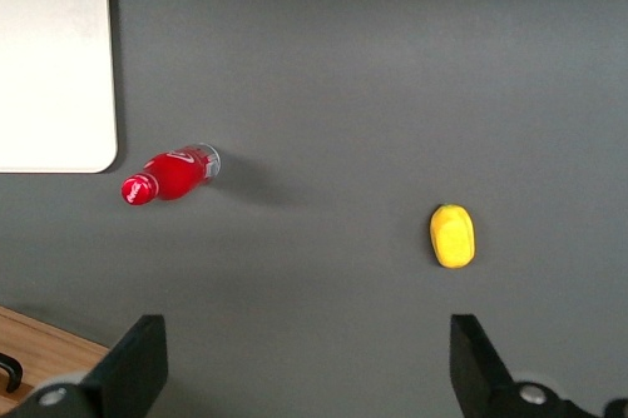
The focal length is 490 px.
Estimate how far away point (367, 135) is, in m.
0.611
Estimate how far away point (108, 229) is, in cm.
64.0
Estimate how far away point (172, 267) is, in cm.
64.4
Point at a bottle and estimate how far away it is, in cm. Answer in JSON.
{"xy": [169, 175], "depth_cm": 48.2}
